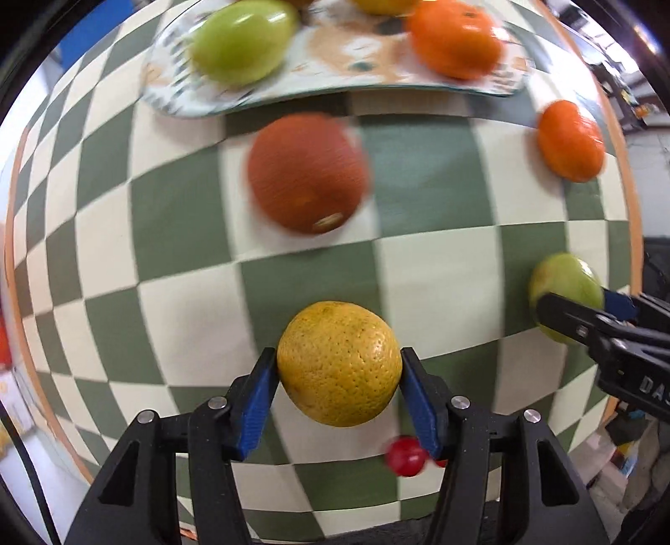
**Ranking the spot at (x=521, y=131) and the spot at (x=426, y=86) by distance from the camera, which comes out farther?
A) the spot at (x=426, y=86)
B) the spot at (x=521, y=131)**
B) the spot at (x=521, y=131)

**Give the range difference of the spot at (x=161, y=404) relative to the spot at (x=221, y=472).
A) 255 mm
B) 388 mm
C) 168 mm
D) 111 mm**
D) 111 mm

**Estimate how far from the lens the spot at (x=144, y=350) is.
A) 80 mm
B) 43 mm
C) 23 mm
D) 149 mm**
D) 149 mm

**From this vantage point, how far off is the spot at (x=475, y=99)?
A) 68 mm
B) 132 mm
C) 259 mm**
B) 132 mm

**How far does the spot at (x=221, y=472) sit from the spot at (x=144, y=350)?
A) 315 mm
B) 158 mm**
B) 158 mm

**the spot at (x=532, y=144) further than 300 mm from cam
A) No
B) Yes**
A) No

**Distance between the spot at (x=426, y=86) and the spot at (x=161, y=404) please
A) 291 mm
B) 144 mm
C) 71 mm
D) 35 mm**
A) 291 mm

